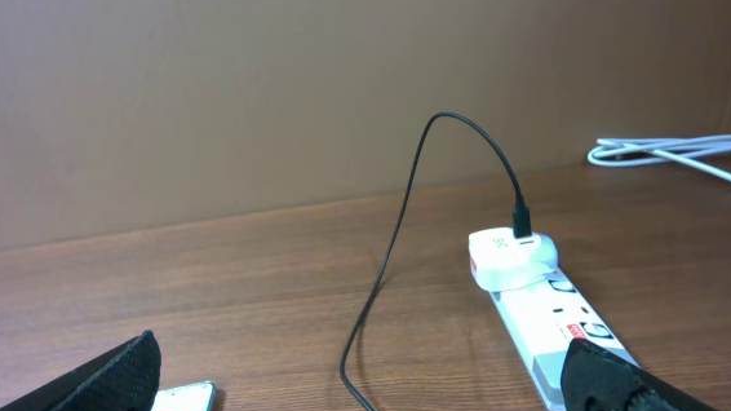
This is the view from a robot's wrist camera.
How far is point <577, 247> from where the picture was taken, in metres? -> 0.430m
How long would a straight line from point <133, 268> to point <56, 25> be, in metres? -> 0.331m
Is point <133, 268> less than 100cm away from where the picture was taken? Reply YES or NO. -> YES
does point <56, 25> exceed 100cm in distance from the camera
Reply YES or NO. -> NO
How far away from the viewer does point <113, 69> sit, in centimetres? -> 55.8cm
